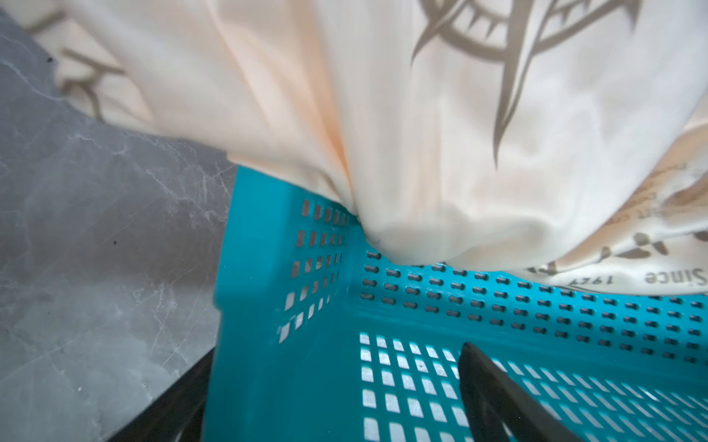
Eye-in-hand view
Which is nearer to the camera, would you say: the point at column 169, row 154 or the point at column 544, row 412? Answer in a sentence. It looks like the point at column 544, row 412 is nearer.
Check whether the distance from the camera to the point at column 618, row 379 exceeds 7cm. Yes.
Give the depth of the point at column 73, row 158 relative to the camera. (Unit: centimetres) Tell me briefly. 17.8cm.
